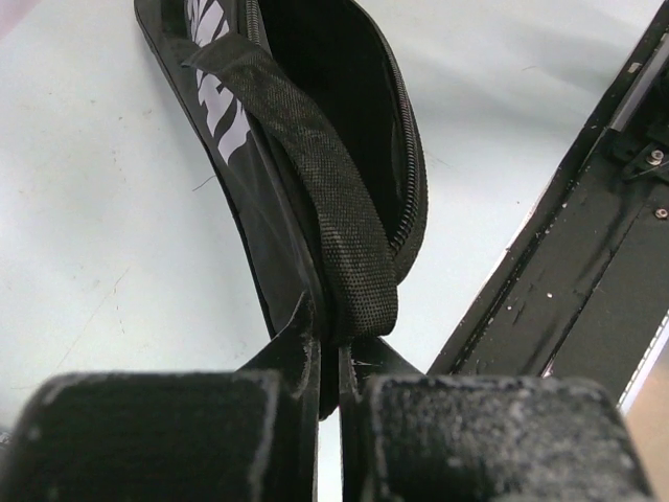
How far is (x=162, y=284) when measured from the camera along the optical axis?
1.381 feet

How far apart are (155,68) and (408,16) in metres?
0.31

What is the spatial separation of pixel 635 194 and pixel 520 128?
0.12m

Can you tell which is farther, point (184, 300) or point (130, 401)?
point (184, 300)

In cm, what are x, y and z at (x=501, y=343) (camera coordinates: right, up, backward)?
(14.6, -8.0, -36.3)

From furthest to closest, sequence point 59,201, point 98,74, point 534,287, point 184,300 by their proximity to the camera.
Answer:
point 98,74 > point 59,201 > point 184,300 > point 534,287

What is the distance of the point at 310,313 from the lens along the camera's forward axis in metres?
0.12

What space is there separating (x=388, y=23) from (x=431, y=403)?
0.53 m

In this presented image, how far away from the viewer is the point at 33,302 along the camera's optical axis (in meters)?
0.43

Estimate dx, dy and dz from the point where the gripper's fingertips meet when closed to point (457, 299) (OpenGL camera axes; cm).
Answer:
(11.3, -2.5, -23.2)

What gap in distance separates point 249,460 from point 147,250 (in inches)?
17.65

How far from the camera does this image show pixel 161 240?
435 mm

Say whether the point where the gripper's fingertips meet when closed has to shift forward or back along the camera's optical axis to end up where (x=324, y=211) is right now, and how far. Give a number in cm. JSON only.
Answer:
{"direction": "back", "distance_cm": 3.3}

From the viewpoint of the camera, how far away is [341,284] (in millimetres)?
108

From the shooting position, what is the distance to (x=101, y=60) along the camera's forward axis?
0.52 m

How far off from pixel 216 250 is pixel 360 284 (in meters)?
0.34

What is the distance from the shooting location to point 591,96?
42.1 centimetres

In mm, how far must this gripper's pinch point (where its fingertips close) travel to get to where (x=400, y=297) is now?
247

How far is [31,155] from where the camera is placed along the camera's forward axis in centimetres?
48.9

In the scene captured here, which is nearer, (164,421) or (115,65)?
(164,421)

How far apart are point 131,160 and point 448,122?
0.36 m

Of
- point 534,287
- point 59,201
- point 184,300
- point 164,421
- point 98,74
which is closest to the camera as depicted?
point 164,421

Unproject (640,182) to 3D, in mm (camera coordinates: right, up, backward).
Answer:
(287, 68, -384)

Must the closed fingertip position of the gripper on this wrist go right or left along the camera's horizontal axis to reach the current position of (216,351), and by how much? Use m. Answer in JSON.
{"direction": "left", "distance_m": 0.115}

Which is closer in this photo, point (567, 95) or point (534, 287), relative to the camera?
point (534, 287)

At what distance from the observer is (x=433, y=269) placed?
15.39 inches

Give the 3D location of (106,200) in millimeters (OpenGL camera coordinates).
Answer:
(-262, 61, -458)
